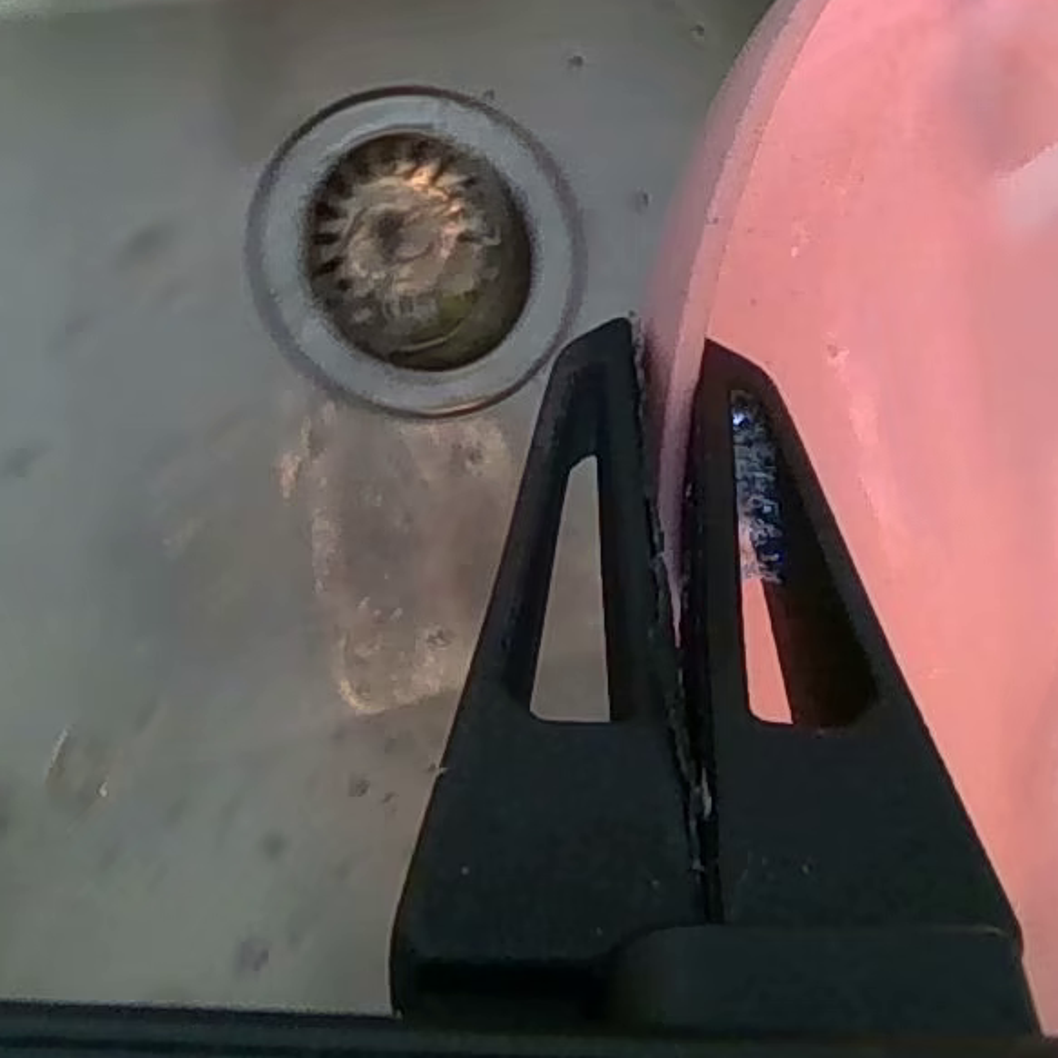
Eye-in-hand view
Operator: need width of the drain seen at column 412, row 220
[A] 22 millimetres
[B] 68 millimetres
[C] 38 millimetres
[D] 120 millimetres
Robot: [D] 120 millimetres
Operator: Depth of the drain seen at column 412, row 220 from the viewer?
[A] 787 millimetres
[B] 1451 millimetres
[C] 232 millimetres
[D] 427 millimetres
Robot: [D] 427 millimetres
